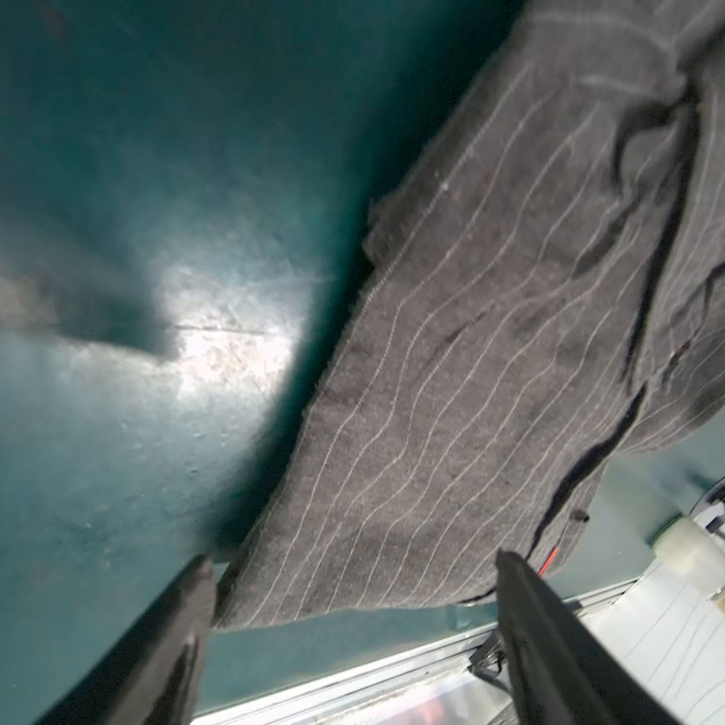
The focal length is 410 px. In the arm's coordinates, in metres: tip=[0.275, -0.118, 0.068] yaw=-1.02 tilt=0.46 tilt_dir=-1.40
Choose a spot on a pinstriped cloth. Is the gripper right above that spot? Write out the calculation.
Pinstriped cloth: at (568, 313)
Where the gripper would land: (288, 440)
Gap right in the picture ~ 0.087 m
Gap up in the picture ~ 0.032 m
Picture right, in the arm's axes = (cos(yaw), sin(yaw)) = (cos(-1.02), sin(-1.02)) = (0.523, -0.852)
Picture up, in the arm's axes = (-sin(yaw), cos(yaw)) = (0.852, 0.523)
Move = gap right * picture right + gap up * picture up = 0.087 * (0.523, -0.852) + 0.032 * (0.852, 0.523) = (0.073, -0.057) m
Target = tip + move = (0.275, -0.118) + (0.073, -0.057) = (0.348, -0.175) m
Distance to move = sqrt(0.073**2 + (-0.057)**2) = 0.093 m
Lined up (within 0.02 m)? 0.093 >= 0.02, so no
